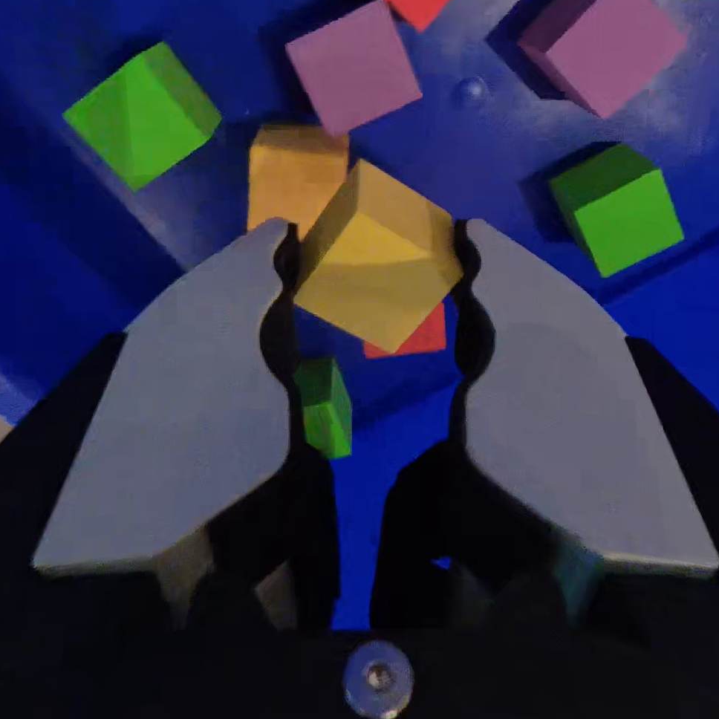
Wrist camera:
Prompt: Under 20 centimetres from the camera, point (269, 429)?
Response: Yes

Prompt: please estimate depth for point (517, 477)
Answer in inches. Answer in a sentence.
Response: Looking through the camera, point (517, 477) is about 2.9 inches away.

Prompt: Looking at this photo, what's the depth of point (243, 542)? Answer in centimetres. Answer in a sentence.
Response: The depth of point (243, 542) is 7.4 centimetres.

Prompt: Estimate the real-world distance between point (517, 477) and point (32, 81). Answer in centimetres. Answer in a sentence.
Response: The estimated distance from point (32, 81) to point (517, 477) is 16.4 centimetres.

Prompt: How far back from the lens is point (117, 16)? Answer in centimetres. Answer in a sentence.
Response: The camera is separated from point (117, 16) by 14.7 centimetres.

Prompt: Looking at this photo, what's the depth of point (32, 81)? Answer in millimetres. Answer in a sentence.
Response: Point (32, 81) sits 157 millimetres from the camera.

